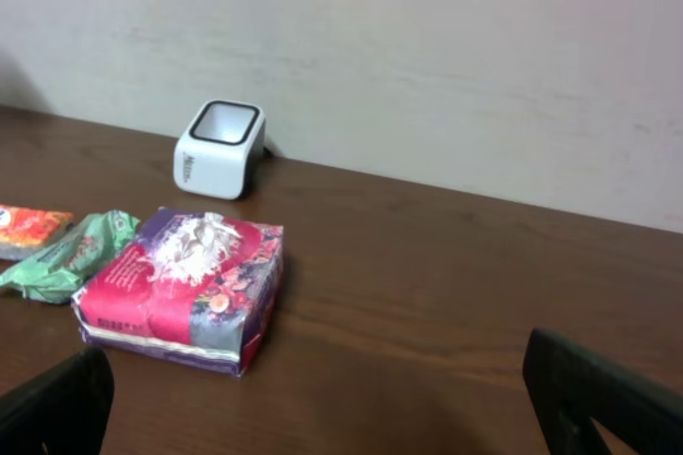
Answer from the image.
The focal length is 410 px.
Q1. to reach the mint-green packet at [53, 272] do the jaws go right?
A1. no

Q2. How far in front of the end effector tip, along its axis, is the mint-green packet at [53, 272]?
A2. 0.190 m forward.

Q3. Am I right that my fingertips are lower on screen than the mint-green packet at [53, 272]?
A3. Yes.

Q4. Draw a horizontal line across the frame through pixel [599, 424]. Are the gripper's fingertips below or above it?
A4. Above.

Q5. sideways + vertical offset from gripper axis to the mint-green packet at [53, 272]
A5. 0.192 m left; 0.088 m down.

